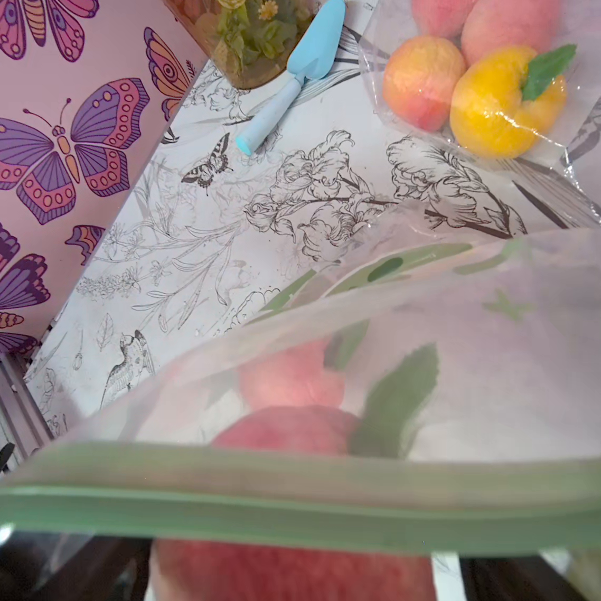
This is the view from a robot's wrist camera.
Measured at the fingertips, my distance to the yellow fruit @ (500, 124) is 27 centimeters.
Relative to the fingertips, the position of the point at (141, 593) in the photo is lower.
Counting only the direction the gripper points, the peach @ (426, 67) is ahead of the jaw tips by 27 centimeters.
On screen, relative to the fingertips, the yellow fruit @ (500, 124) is higher.
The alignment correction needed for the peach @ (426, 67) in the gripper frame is 9 centimeters right and 12 centimeters up.
